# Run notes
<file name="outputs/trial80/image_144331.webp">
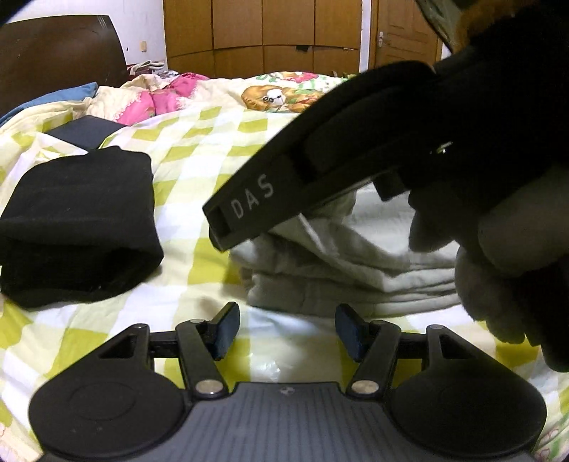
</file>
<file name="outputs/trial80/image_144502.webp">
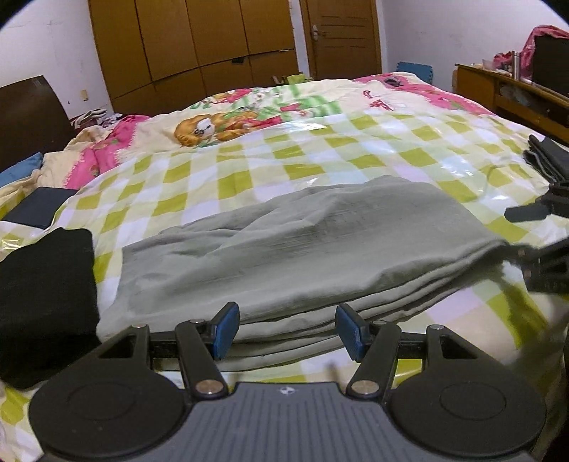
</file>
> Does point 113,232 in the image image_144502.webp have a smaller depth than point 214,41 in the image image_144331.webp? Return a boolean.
true
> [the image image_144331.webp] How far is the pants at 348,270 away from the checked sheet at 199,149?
~12.8 inches
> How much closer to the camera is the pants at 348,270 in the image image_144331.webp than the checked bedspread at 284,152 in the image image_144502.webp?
13.4 inches
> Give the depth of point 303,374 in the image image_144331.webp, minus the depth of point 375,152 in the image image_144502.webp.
-11.8 inches
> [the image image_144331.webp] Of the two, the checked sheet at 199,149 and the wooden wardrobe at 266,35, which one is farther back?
the wooden wardrobe
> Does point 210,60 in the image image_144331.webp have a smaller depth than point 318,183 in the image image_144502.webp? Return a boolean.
false
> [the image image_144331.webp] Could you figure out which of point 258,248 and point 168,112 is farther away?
point 168,112
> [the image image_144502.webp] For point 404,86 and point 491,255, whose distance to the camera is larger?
point 404,86
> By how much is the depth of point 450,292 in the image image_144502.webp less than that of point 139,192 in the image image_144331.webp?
2.1 inches
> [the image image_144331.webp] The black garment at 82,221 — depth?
~7.0 inches
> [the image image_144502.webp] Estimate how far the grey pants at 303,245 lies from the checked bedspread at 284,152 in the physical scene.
~12.5 inches
